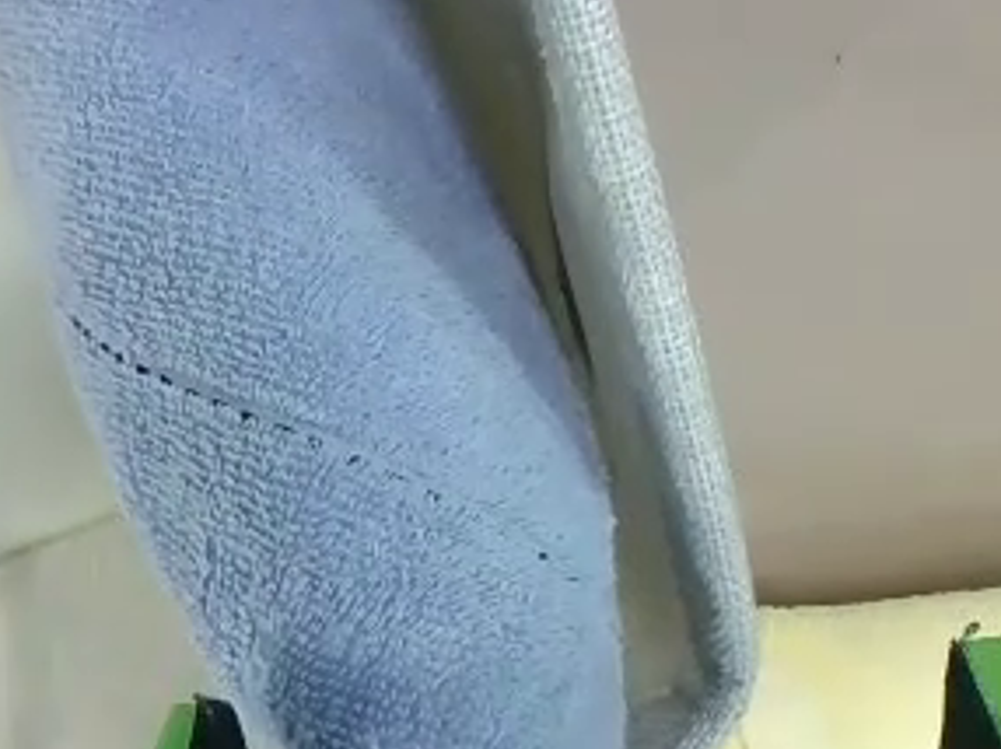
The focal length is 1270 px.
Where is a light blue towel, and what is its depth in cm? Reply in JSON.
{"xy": [274, 330], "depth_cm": 16.3}
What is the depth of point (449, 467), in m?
0.161
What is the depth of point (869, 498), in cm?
36.2
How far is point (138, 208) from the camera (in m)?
0.169
